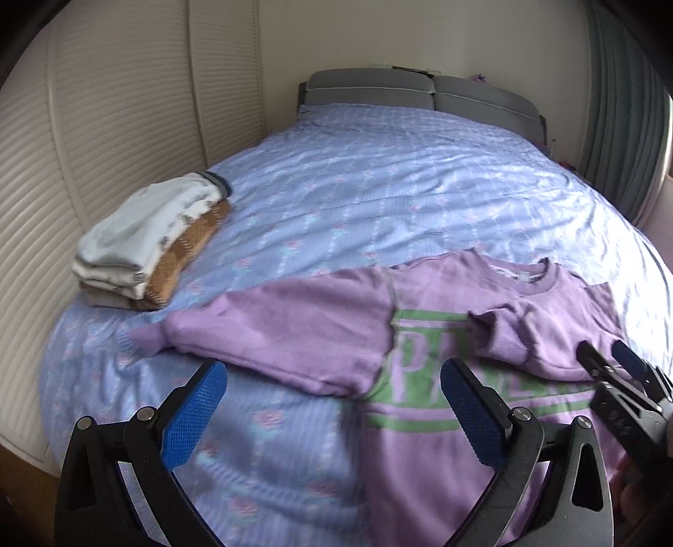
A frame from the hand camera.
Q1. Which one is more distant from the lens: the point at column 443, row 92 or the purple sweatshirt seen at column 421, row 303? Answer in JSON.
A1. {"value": "point at column 443, row 92"}

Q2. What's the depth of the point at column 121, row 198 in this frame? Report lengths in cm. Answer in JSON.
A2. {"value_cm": 80.6}

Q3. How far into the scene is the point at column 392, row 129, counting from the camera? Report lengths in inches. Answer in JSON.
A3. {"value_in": 40.5}

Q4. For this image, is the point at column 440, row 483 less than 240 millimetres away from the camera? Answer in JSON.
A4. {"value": true}

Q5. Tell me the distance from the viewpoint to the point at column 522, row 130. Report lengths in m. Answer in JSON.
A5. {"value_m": 1.198}

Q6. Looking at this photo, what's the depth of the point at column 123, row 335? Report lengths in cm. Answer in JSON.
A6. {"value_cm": 24.9}

